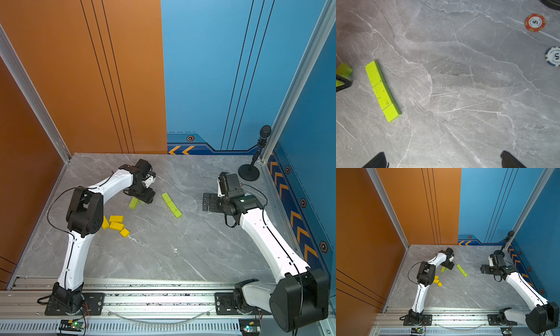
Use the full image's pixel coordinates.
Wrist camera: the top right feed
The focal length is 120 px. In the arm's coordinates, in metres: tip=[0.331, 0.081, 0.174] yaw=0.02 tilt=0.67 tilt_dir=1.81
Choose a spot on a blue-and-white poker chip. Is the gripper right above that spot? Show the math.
Blue-and-white poker chip: pixel (556, 55)
Going straight down, the gripper lands at: (457, 132)
Gap right in the picture ≈ 0.208 m
Gap up in the picture ≈ 0.148 m
Picture right, in the arm's axes = (cos(yaw), sin(yaw)) = (cos(0.02), sin(0.02)) = (1.000, 0.020)
Picture up, in the arm's axes = (-sin(yaw), cos(yaw)) = (-0.020, 1.000)
Move = gap right × picture right + gap up × picture up = 0.208 × (1.000, 0.020) + 0.148 × (-0.020, 1.000) = (0.205, 0.152) m
Goal = tip + move = (0.331, 0.081) + (0.205, 0.152) = (0.536, 0.233) m
Distance to move = √(0.205² + 0.152²) = 0.255 m
Lined up (within 0.02 m)? 0.255 ≥ 0.02, so no
